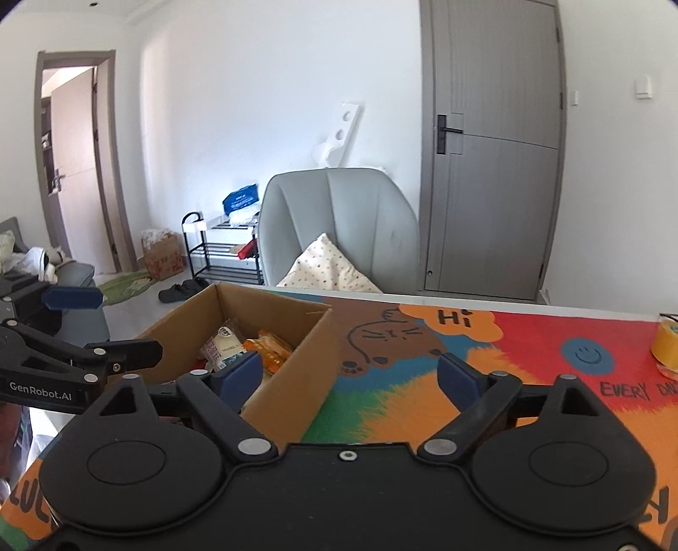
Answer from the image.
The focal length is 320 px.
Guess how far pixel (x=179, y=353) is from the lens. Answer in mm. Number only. 305
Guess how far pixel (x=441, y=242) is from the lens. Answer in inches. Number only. 75.8
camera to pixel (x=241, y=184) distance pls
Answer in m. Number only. 2.085
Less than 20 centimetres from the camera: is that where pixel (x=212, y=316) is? No
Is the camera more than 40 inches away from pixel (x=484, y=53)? Yes
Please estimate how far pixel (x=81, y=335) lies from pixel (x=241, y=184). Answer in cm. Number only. 145.2
